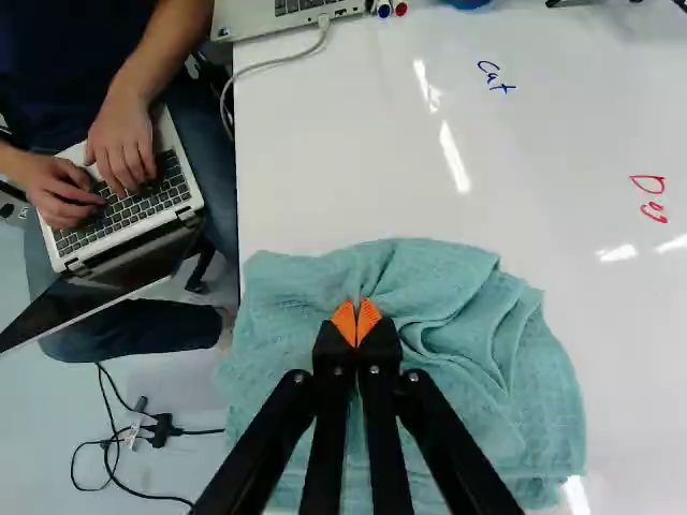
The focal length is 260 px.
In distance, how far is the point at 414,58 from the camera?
0.308 meters

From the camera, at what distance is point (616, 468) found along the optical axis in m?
0.155

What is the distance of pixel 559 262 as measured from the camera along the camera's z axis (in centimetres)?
20.9

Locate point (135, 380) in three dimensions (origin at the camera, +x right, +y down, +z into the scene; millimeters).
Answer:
(-857, 442, 990)

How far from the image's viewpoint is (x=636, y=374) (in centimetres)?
17.3

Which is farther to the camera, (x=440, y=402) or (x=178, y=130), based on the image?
(x=178, y=130)

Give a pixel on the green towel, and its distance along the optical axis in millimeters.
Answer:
(472, 377), 173 millimeters

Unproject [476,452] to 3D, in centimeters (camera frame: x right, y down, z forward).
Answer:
(4.4, 6.6, 9.1)

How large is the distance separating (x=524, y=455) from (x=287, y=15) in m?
0.540

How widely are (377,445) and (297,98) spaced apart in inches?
13.76

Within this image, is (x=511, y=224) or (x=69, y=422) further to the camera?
(x=69, y=422)

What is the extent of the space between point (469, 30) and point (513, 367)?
1.302ft

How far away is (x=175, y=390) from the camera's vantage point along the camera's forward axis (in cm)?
95.5

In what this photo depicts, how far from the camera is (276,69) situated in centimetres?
32.6

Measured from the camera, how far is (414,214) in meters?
0.237

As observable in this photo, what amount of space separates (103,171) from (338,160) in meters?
0.396

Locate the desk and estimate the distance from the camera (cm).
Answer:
(311, 173), 26.5 cm

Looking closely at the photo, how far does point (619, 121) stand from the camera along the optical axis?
0.818 feet

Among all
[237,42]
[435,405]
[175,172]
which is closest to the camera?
[435,405]

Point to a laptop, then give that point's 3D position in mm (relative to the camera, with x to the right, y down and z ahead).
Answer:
(118,209), at (-424, -106, 454)
